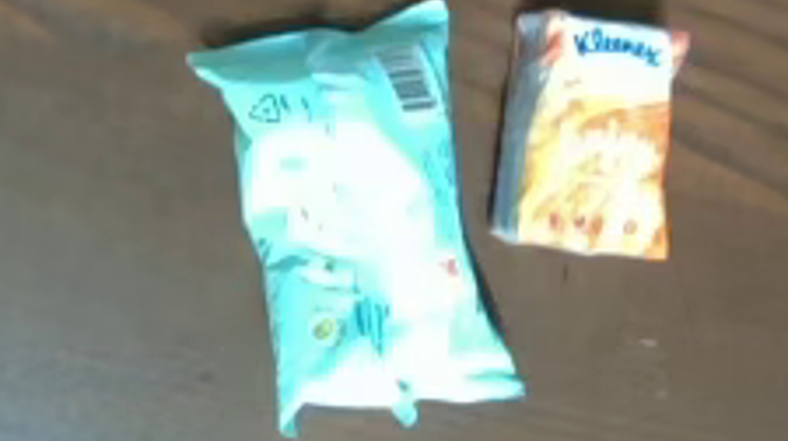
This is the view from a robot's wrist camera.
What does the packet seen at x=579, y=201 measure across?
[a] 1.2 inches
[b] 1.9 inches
b
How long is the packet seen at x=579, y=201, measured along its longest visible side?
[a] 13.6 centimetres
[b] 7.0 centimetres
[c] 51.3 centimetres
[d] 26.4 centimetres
b
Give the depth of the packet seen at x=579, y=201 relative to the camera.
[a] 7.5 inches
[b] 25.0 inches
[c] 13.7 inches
c
